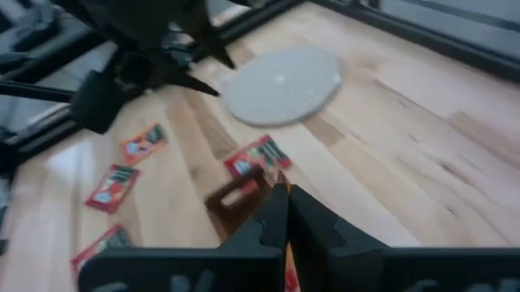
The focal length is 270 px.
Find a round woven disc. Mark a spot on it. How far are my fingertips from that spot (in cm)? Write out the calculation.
Where the fingertips would meet: pixel (286, 192), depth ≈ 10.9 cm
Round woven disc: pixel (280, 88), depth ≈ 42.7 cm
Ahead = object depth − fingertip depth = 42.7 − 10.9 = 31.8 cm
Right of the fingertips ≈ 2.1 cm
Down from the fingertips ≈ -11.4 cm
Straight-line distance = √(ahead² + right² + down²) = √(31.8² + 2.1² + (-11.4)²) = 33.8 cm
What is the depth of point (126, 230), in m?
0.351
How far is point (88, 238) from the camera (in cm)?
36.2
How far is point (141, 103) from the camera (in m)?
0.542
